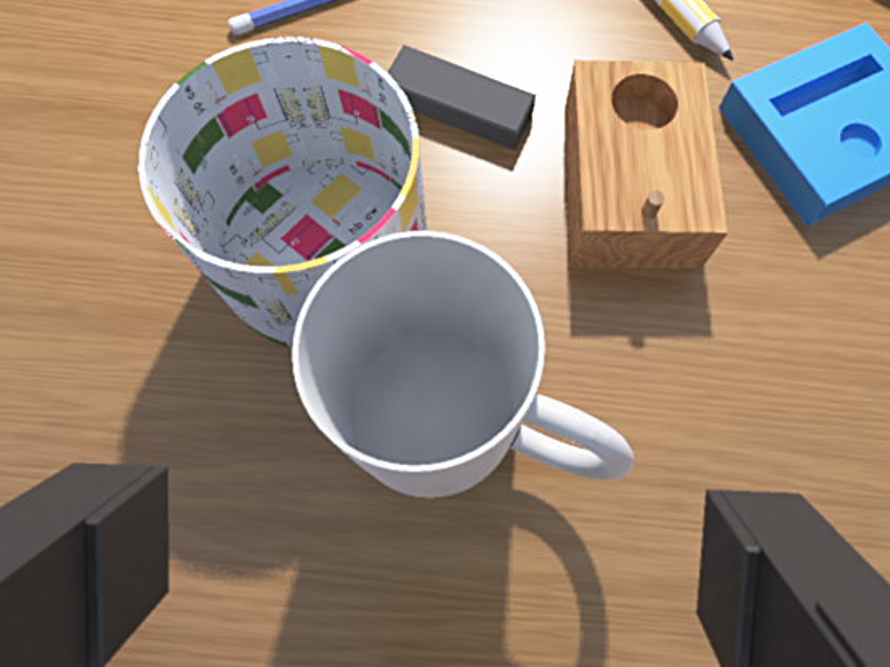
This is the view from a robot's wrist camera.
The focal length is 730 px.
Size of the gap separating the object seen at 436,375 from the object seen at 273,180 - 0.4 centimeters
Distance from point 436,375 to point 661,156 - 13.8 centimeters
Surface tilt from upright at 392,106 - 0 deg
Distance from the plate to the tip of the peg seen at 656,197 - 1.2 centimeters
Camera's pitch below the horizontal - 72 deg
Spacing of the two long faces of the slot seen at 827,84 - 1.1 centimeters
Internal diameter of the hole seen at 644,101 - 3.1 centimeters
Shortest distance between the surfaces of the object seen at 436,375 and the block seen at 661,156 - 5.5 centimeters
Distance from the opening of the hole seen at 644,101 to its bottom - 1.8 centimeters
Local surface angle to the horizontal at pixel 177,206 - 90 deg
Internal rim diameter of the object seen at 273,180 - 9.2 centimeters
